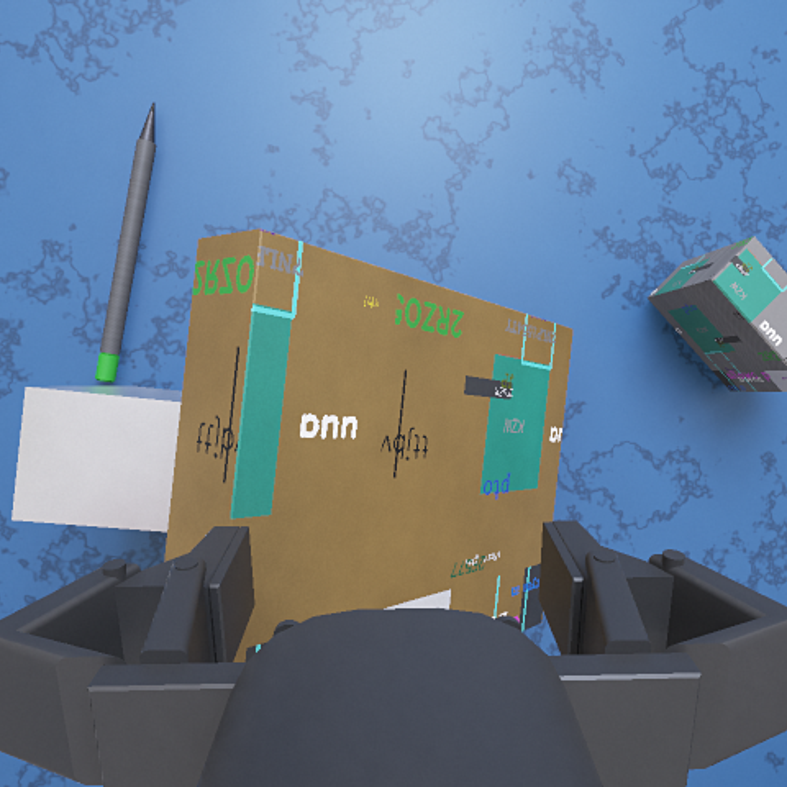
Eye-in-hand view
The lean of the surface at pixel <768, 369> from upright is 0 degrees.
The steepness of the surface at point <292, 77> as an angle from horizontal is 0 degrees.
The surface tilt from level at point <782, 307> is 0 degrees.
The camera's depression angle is 85 degrees.
